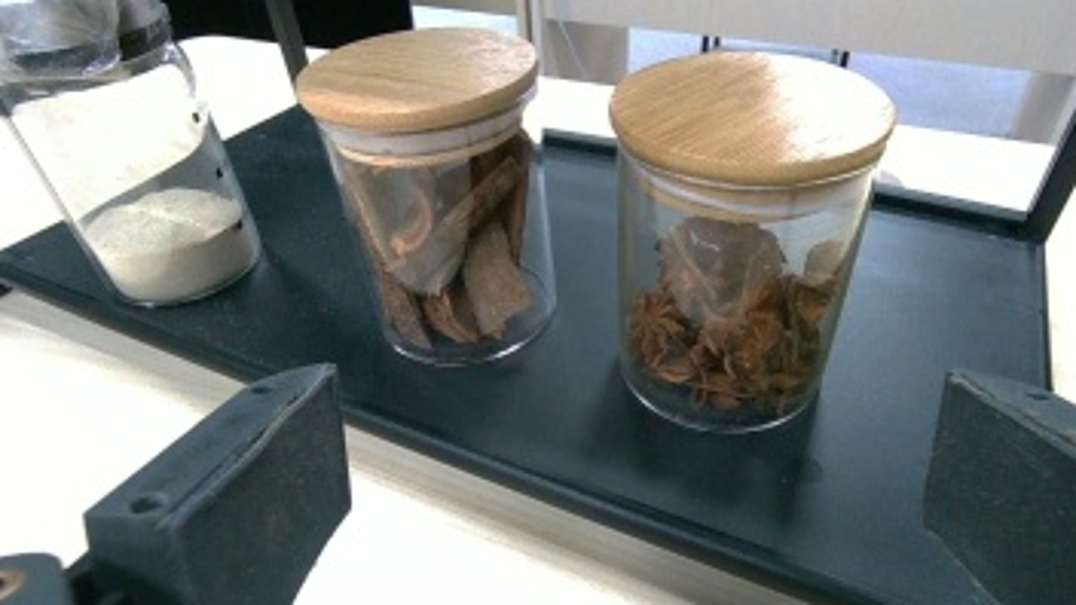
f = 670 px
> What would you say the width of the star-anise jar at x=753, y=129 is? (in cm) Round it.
6 centimeters
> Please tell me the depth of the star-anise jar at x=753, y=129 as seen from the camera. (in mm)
150 millimeters
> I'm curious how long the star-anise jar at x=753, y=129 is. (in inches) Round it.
4 inches
